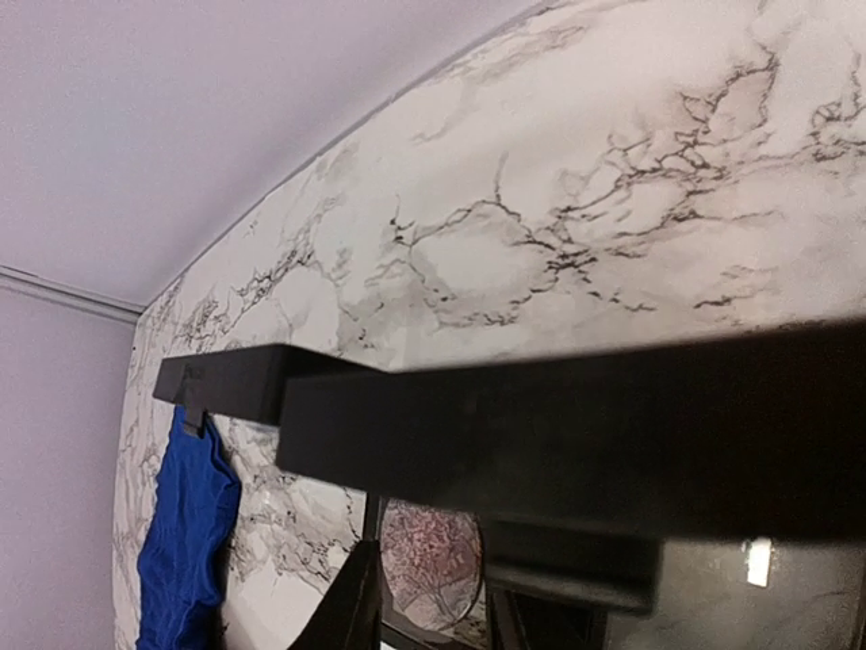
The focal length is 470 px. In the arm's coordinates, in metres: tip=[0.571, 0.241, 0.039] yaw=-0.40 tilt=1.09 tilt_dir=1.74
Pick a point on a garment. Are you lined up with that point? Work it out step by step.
Garment: pixel (196, 484)
Spot straight below the gripper: (462, 553)
Offset right in the picture ≈ -0.243 m
Offset up in the picture ≈ 0.019 m
Picture right, in the arm's axes = (cos(yaw), sin(yaw)) = (cos(-0.40), sin(-0.40)) = (0.921, -0.389)
Picture up, in the arm's axes = (-sin(yaw), cos(yaw)) = (0.389, 0.921)
Move = offset right * picture right + offset up * picture up = -0.243 * (0.921, -0.389) + 0.019 * (0.389, 0.921) = (-0.216, 0.112) m
Target = tip + move = (0.571, 0.241) + (-0.216, 0.112) = (0.355, 0.353) m
Distance to move = sqrt((-0.216)^2 + 0.112^2) = 0.243 m
Lined up (within 0.02 m)? 0.243 >= 0.02, so no
